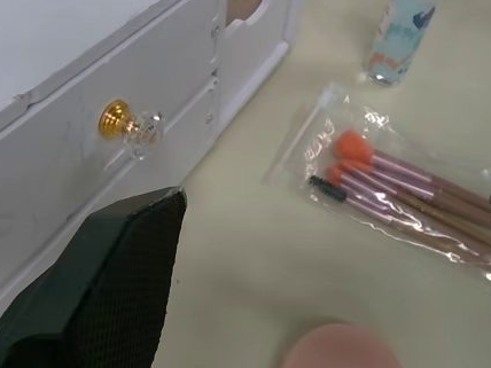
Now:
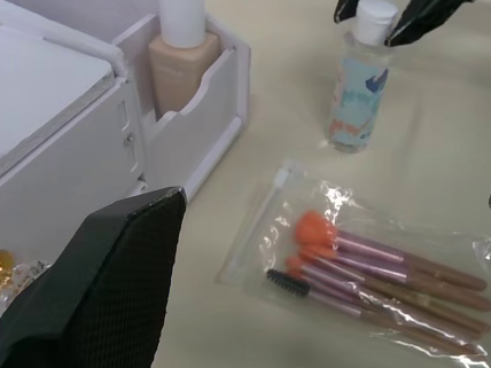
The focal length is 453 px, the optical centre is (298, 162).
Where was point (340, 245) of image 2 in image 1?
[375, 162]
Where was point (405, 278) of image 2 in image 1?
[432, 196]
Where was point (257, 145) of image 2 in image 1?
[300, 69]
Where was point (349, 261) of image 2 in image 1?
[383, 176]
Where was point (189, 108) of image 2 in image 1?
[253, 19]
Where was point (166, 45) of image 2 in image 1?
out of view
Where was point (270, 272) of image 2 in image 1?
[312, 178]
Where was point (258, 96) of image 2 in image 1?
[301, 26]
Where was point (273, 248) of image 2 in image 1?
[316, 158]
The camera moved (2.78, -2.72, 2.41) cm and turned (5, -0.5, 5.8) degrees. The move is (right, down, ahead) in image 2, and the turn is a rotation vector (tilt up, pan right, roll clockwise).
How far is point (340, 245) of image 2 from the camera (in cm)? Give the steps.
Same point in image 1: (375, 162)
Lens distortion: small
Without the rotation = (375, 162) rotated by (-5, 0.5, -5.8) degrees = (381, 194)
Shift in y = 194 − 245 = -51 px
Pixels from centre = 194 − 162 = 32 px
Depth = (focal length × move down − pixels from centre × move ahead) ÷ shift = (453 × (-2.72) − 32 × 2.41) ÷ (-51) = (-1232.16 − 77.12) ÷ (-51) = -1309.28 ÷ (-51) = 25.7 cm
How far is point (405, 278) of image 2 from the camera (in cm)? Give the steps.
Same point in image 1: (432, 196)
Lens distortion: small
Without the rotation = (432, 196) rotated by (-5, 0.5, -5.8) degrees = (442, 222)
Shift in y = 222 − 278 = -56 px
Pixels from centre = 222 − 162 = 60 px
Depth = (focal length × move down − pixels from centre × move ahead) ÷ shift = (453 × (-2.72) − 60 × 2.41) ÷ (-56) = (-1232.16 − 144.6) ÷ (-56) = -1376.76 ÷ (-56) = 24.6 cm
